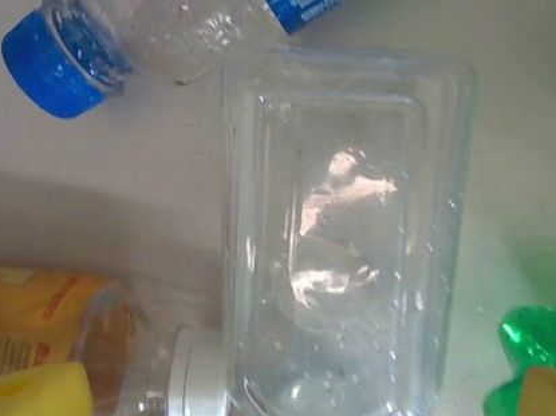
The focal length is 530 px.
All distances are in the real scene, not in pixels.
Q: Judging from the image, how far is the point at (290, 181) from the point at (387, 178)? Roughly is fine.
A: 2 cm
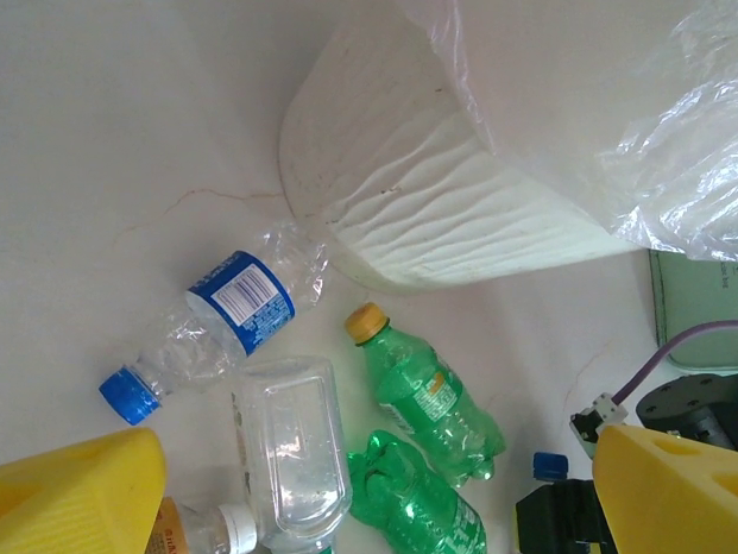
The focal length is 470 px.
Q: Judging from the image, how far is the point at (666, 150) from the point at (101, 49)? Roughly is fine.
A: 35 cm
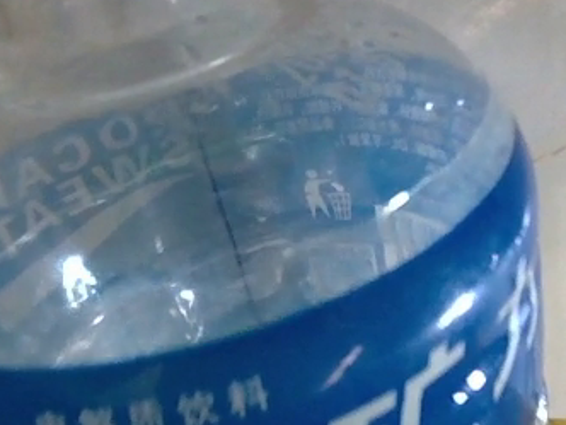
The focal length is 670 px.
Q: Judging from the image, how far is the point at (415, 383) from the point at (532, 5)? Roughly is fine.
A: 6 cm
